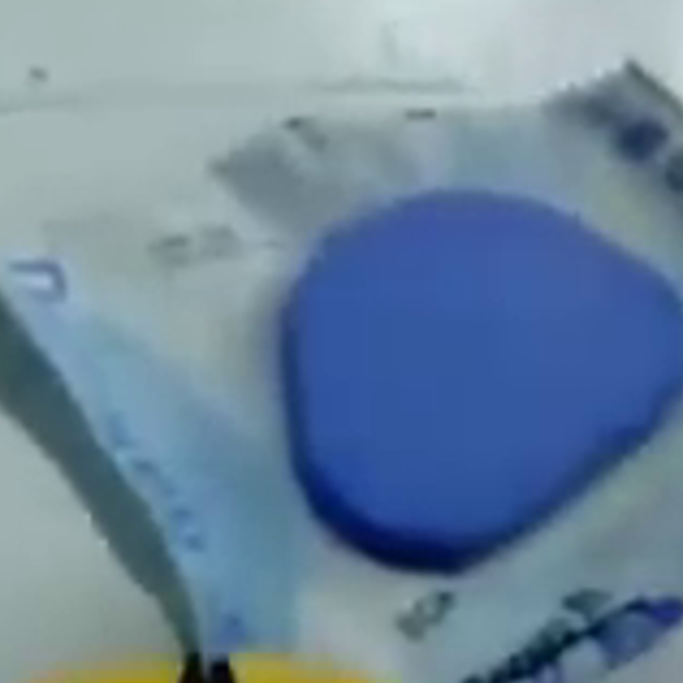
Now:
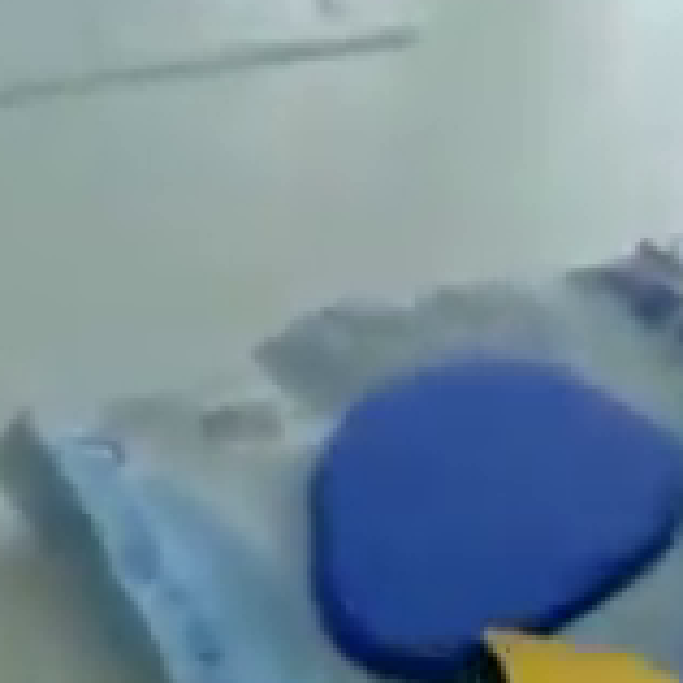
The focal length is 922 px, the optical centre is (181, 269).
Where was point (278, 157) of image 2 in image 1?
hidden
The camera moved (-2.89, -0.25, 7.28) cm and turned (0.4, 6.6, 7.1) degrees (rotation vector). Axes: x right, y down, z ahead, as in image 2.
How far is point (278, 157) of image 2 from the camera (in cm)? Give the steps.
In image 1: hidden, so can't triangulate
Estimated depth ≈ 33.0 cm
